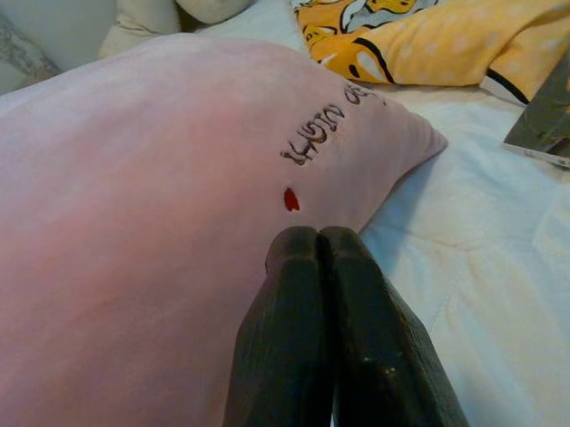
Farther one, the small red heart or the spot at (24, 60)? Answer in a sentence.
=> Out of the small red heart and the spot at (24, 60), the one further from the camera is the spot at (24, 60).
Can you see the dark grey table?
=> No
